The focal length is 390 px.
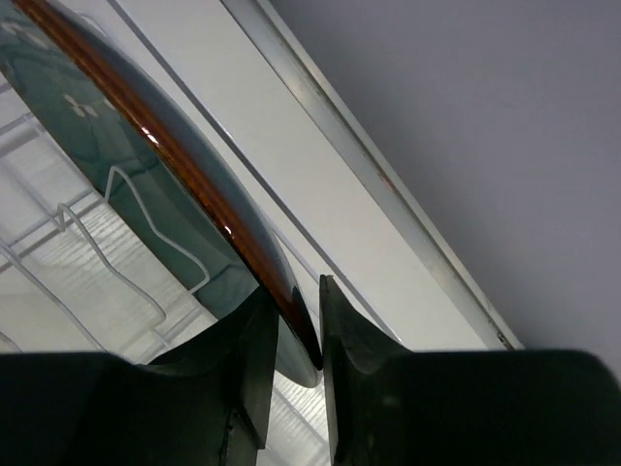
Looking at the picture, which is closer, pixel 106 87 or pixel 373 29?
pixel 106 87

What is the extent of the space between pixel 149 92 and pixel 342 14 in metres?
0.265

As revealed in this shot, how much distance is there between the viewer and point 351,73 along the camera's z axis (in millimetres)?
345

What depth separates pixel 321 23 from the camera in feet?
1.085

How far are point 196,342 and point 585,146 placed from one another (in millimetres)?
262

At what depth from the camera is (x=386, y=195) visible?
37.2cm

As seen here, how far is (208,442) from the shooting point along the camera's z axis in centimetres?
6.6

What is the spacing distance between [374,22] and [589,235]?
0.227m

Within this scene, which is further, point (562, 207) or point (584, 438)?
point (562, 207)

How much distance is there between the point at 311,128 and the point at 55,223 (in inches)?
8.58

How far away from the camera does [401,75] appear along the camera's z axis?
308 millimetres

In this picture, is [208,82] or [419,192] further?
[419,192]

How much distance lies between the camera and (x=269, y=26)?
35.3 centimetres

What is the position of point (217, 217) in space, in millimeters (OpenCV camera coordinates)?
(-25, -5, 101)

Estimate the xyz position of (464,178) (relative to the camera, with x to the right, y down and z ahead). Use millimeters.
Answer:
(132, -50, 332)

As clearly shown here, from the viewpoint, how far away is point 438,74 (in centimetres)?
28.3

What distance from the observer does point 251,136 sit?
0.329 meters

